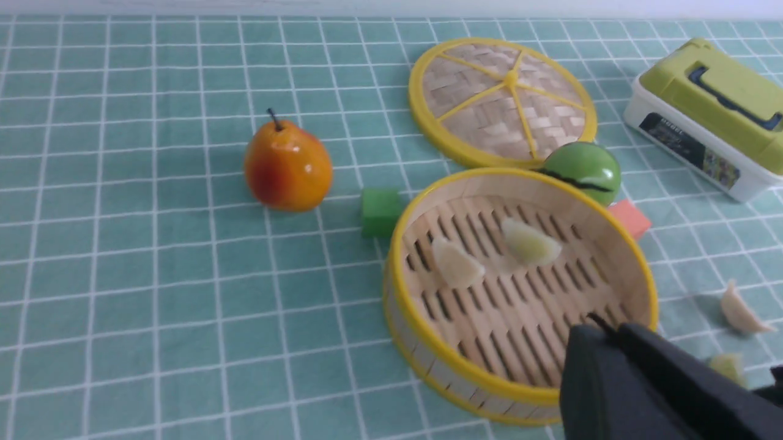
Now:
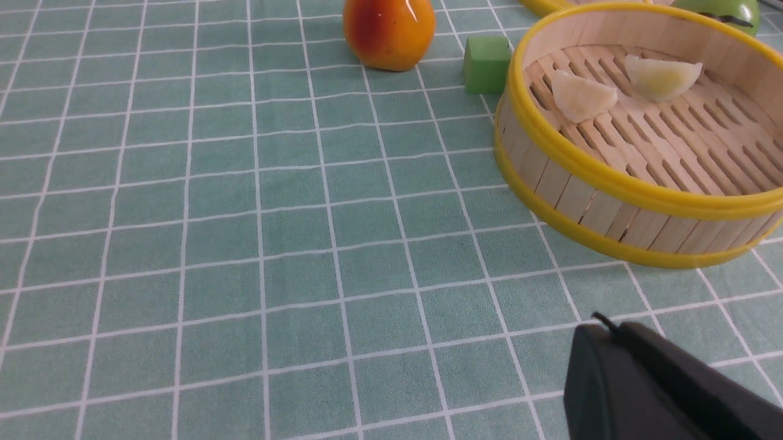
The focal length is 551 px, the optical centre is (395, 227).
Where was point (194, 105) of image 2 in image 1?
[97, 251]
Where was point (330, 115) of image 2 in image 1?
[230, 261]
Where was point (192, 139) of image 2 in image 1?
[94, 292]
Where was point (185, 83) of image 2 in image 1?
[89, 225]
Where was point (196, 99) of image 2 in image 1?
[99, 244]
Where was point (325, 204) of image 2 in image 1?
[220, 364]
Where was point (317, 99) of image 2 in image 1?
[218, 243]
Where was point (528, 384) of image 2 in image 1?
out of view
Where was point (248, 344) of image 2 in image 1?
out of view
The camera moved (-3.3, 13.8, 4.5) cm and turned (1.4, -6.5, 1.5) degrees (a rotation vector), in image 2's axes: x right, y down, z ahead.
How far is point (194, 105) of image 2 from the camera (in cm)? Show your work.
Match in image 1: (97, 251)
Lens distortion: small
With the camera's turn undone = (97, 251) rotated by (-1.4, 6.5, -1.5) degrees = (174, 270)
Shift in y = 270 - 105 = 165 px
Pixels from centre = 270 - 227 = 43 px
Depth = (focal length · move down - pixels from centre · move ahead) / shift = (551 · 13.8 - 43 · 4.5) / 165 = (7603.8 - 193.5) / 165 = 7410.3 / 165 = 44.9 cm
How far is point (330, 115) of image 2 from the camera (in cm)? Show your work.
Match in image 1: (230, 261)
Lens distortion: small
With the camera's turn undone = (230, 261) rotated by (-1.4, 6.5, -1.5) degrees = (297, 277)
Shift in y = 277 - 115 = 162 px
Pixels from centre = 277 - 227 = 50 px
Depth = (focal length · move down - pixels from centre · move ahead) / shift = (551 · 13.8 - 50 · 4.5) / 162 = (7603.8 - 225) / 162 = 7378.8 / 162 = 45.5 cm
